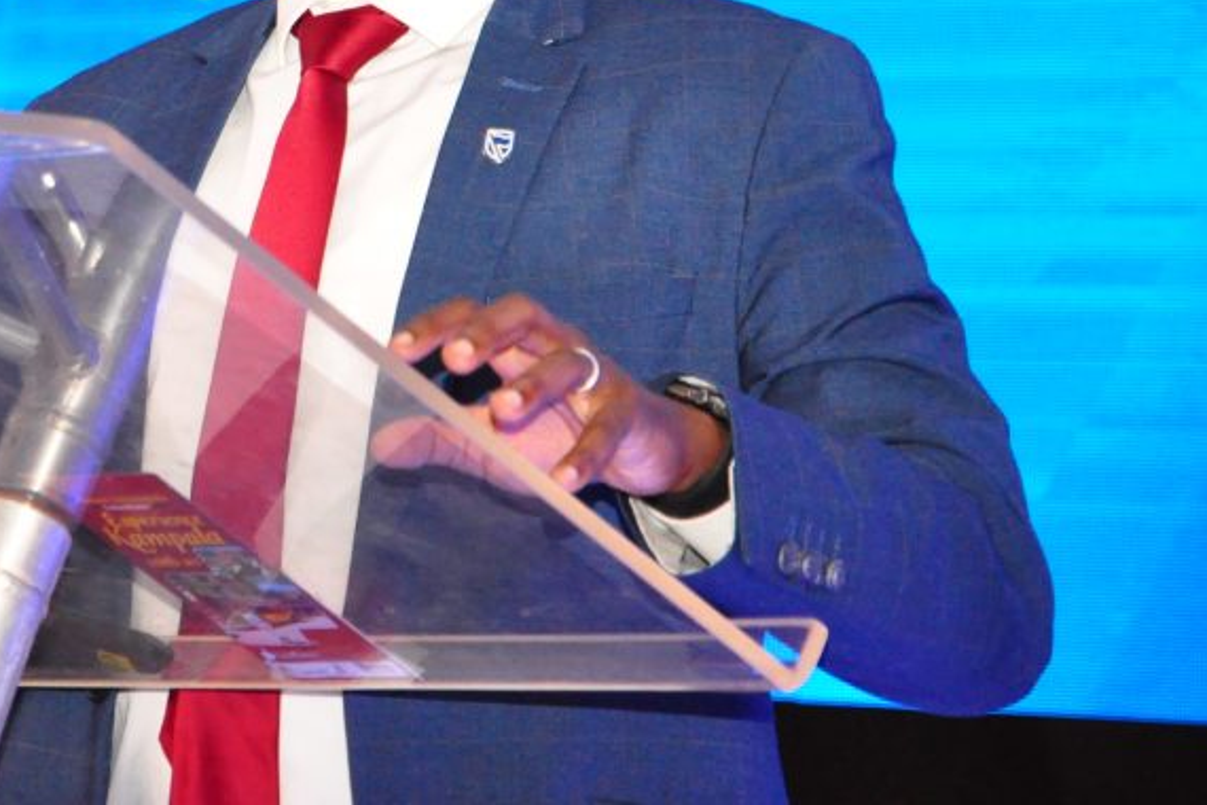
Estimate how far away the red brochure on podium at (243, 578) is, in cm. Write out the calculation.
Edges: (103, 474), (380, 682)
True size ≈ 15.3 cm
Size in the image = √((380 - 103)² + (682 - 474)²) = 346 px
Focal length ≈ 8540 px
Distance from the camera = focal length · true size / size in the image = 8540 · 15.3 / 346 = 377.6 cm
